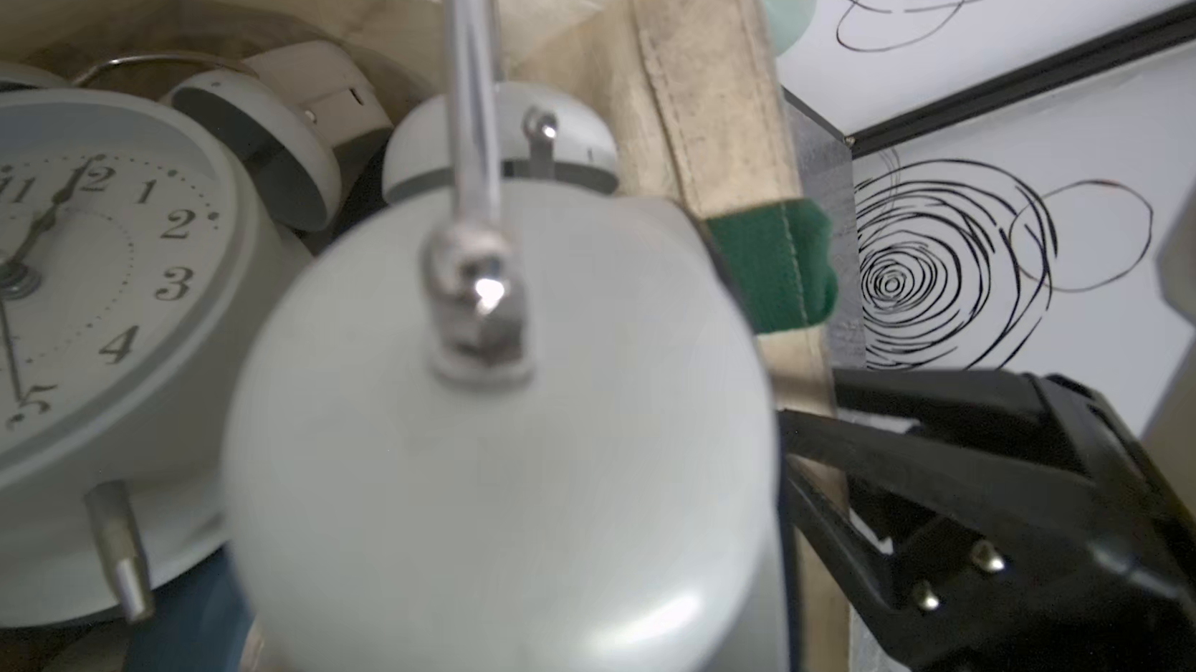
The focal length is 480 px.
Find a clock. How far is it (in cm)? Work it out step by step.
Pixel: (51, 344)
Endpoints: (83, 89), (83, 615)
Span in the image = 615 - 89 = 526 px
True span ≈ 11.8 cm
Depth = focal length · true span / span in the image = 480 · 11.8 / 526 = 10.8 cm
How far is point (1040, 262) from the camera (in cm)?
59.1
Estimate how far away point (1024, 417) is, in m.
0.138
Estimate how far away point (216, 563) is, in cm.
11.6
